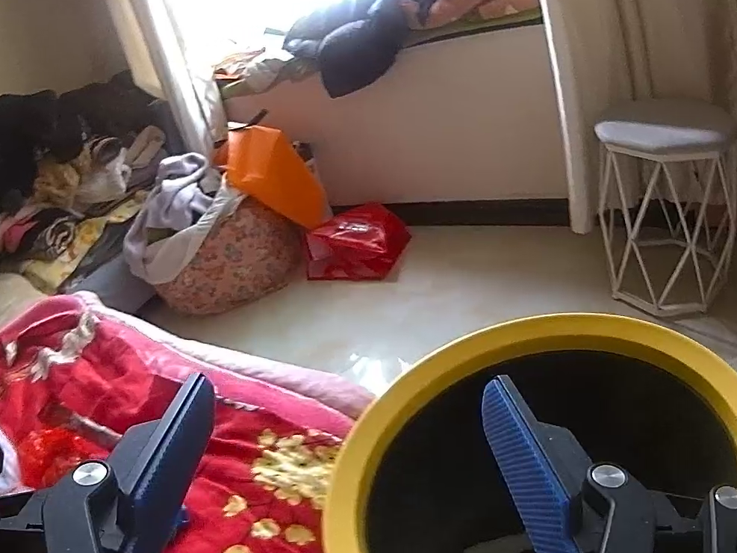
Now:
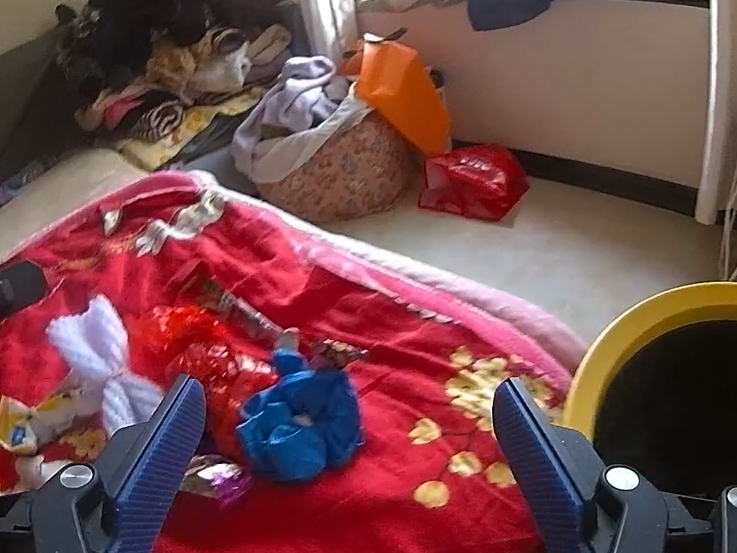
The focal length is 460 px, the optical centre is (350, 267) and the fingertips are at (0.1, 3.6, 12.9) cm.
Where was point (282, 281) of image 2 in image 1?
[132, 393]
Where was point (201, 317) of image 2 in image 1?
[62, 436]
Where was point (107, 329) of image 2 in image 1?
[1, 452]
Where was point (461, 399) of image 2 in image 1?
[262, 475]
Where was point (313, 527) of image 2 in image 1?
out of view
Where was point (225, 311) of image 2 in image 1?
[78, 429]
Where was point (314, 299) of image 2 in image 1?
[156, 405]
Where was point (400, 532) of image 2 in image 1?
out of view
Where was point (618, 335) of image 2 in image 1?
[391, 400]
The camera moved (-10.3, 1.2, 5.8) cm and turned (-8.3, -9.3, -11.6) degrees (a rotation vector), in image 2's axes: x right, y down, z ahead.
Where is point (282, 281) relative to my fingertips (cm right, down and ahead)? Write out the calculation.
Same point in image 1: (132, 393)
Lens distortion: too large to triangulate
Depth ≈ 39.1 cm
Right of the camera = (x - centre x) * depth / focal length = (282 - 350) * 39.1 / 460 = -5.8 cm
Down from the camera = (y - centre y) * depth / focal length = (281 - 267) * 39.1 / 460 = 1.2 cm
From the fingertips = (right, down, depth) - fingertips = (-5.8, 1.2, 39.1) - (0.1, 3.6, 12.9) = (-5.9, -2.4, 26.2) cm
Would the fingertips close on that exact spot? no
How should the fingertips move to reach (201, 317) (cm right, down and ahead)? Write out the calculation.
Same point in image 1: (62, 436)
Lens distortion: too large to triangulate
Depth ≈ 30.3 cm
Right of the camera ≈ -10.2 cm
Down from the camera ≈ 3.5 cm
From the fingertips = (right, down, depth) - fingertips = (-10.2, 3.5, 30.3) - (0.1, 3.6, 12.9) = (-10.3, -0.1, 17.4) cm
Would the fingertips close on that exact spot? no
